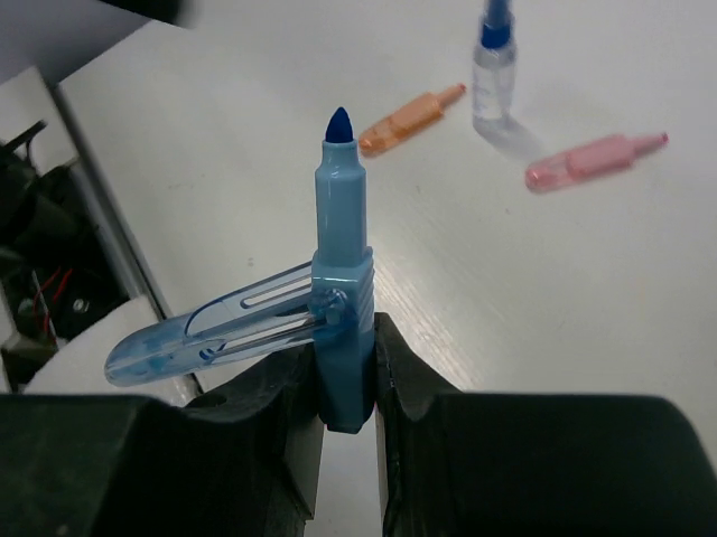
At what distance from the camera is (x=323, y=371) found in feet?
0.303

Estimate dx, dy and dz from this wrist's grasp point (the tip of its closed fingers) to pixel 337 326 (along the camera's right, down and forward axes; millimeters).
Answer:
(-1, -6, -52)

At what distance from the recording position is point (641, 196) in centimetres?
33.9

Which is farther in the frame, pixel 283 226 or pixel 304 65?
pixel 304 65

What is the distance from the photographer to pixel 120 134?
1.604 ft

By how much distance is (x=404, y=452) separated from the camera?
32mm

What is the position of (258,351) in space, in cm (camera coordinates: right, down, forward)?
(-2.7, 2.1, 10.7)

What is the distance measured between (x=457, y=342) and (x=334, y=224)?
0.833 feet

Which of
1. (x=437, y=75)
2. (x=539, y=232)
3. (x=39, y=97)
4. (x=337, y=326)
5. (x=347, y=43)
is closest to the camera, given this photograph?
(x=337, y=326)

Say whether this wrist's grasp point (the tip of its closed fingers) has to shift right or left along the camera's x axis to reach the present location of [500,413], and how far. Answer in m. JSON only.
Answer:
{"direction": "right", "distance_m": 0.016}

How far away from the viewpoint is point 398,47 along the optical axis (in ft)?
1.477

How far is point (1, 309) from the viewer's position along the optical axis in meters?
0.427

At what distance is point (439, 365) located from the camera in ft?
1.058

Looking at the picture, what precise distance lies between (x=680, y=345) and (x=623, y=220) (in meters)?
0.098

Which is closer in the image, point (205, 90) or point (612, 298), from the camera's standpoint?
point (612, 298)

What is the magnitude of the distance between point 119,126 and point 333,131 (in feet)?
1.669

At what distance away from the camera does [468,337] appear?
0.326 meters

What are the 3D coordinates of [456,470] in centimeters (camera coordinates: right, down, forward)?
(0.6, 1.5, 3.1)

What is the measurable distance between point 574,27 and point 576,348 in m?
0.309

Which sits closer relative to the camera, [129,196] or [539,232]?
[539,232]

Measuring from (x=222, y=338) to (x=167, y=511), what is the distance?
0.082 meters

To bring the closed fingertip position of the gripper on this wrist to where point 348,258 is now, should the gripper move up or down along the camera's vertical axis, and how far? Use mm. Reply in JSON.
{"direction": "up", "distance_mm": 20}

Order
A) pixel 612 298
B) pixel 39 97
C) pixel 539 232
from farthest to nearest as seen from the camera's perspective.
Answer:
pixel 39 97, pixel 539 232, pixel 612 298

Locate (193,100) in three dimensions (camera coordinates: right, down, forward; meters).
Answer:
(-0.194, -0.184, 0.485)

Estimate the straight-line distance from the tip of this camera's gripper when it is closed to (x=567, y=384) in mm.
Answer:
216

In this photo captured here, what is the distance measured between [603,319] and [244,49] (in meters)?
0.460

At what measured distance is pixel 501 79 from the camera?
0.332 metres
